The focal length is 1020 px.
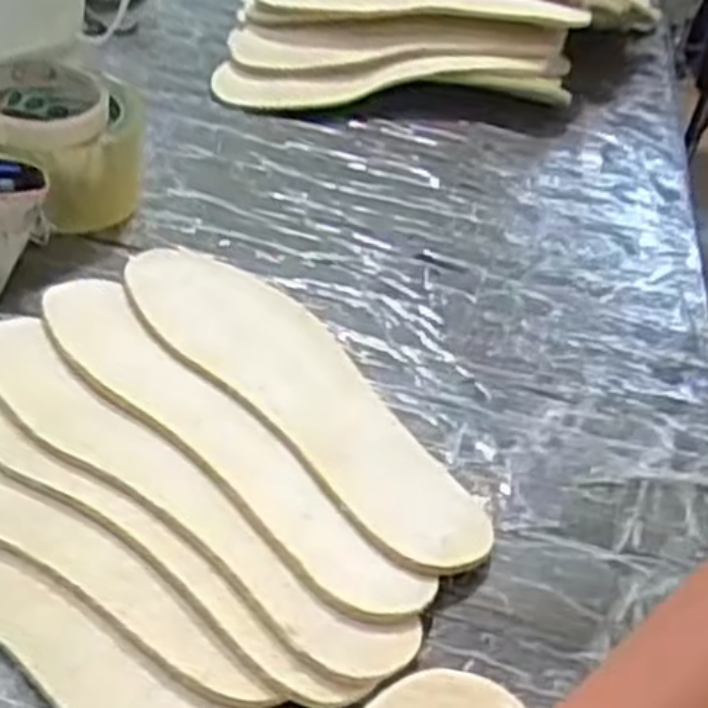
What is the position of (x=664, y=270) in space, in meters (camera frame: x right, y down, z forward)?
(0.200, -0.054, 0.697)

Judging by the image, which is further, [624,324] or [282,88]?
[282,88]

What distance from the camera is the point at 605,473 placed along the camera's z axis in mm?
534

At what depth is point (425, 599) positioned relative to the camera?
44.2 centimetres

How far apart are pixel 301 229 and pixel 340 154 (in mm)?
108

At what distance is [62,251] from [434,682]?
0.351 metres

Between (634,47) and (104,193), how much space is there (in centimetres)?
55.3

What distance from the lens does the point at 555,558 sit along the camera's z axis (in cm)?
48.6

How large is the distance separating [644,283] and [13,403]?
40.5cm

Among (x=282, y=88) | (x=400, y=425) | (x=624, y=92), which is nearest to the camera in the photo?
(x=400, y=425)

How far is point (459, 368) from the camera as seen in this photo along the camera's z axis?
0.588 m

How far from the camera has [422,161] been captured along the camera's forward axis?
0.769 meters

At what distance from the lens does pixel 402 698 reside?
390mm

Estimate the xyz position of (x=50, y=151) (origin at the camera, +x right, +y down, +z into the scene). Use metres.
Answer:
(-0.180, -0.120, 0.588)

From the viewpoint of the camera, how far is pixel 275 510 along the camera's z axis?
1.491 feet

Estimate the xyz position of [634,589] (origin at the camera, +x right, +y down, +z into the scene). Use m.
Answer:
(0.125, 0.106, 0.477)

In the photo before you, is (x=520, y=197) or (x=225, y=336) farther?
(x=520, y=197)

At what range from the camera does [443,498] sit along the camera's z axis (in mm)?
494

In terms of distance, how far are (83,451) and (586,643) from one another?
0.236 metres

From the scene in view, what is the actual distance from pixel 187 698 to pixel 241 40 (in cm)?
56.2

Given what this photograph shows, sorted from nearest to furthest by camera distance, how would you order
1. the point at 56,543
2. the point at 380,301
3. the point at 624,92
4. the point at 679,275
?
the point at 56,543
the point at 380,301
the point at 679,275
the point at 624,92

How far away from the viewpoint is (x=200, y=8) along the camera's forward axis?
0.917 m
